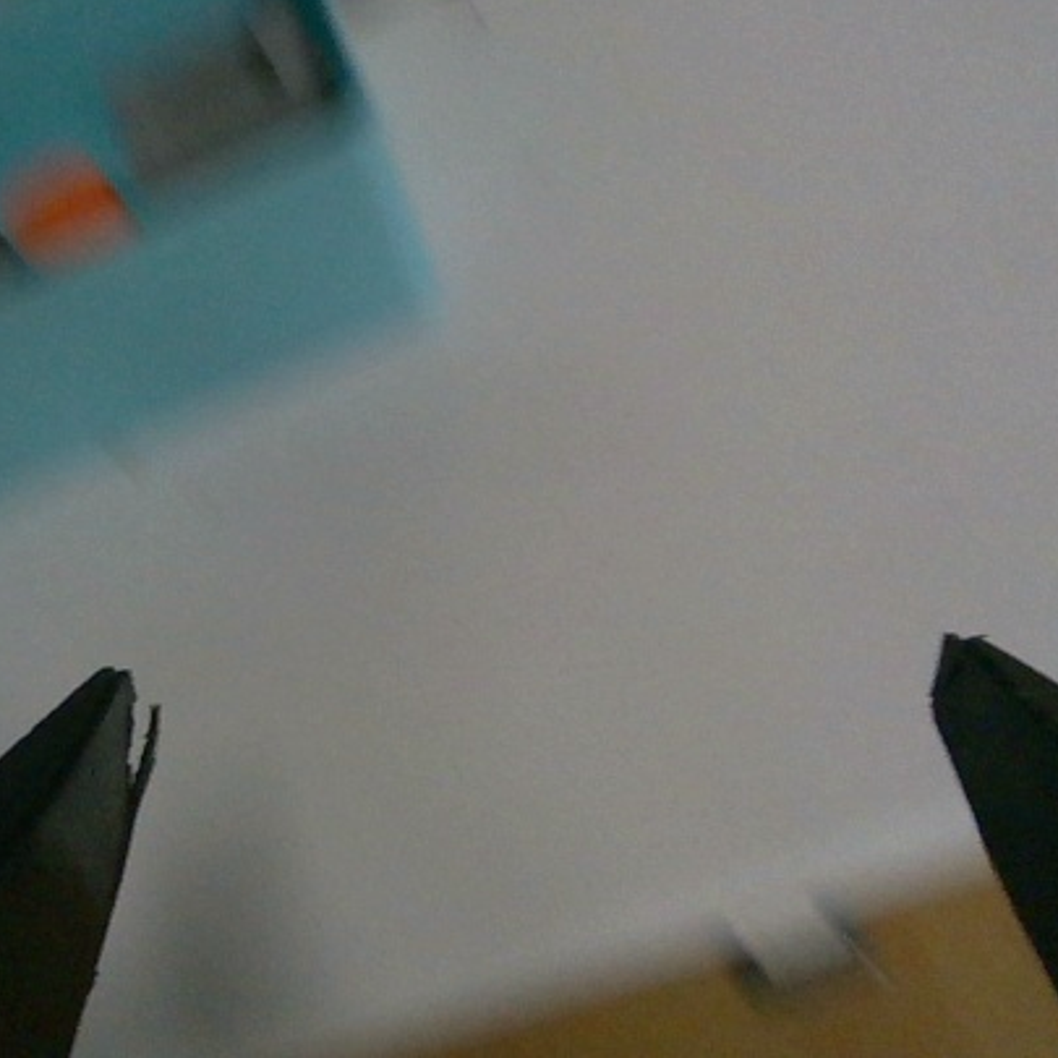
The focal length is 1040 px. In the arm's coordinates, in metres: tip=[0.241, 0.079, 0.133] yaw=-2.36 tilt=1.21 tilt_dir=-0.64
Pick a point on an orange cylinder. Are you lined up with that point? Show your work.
Orange cylinder: at (66, 207)
Spot straight below the gripper: (744, 1028)
Offset right in the picture: about -0.198 m
Offset up in the picture: about 0.276 m
Picture right, in the arm's axes = (cos(yaw), sin(yaw)) = (cos(-2.36), sin(-2.36)) = (-0.710, -0.704)
Picture up, in the arm's axes = (-sin(yaw), cos(yaw)) = (0.704, -0.710)
Move = offset right * picture right + offset up * picture up = -0.198 * (-0.710, -0.704) + 0.276 * (0.704, -0.710) = (0.335, -0.057) m
Goal = tip + move = (0.241, 0.079) + (0.335, -0.057) = (0.576, 0.022) m
Length of the move = sqrt(0.335^2 + (-0.057)^2) = 0.340 m
Lined up (within 0.02 m)? 0.340 >= 0.02, so no
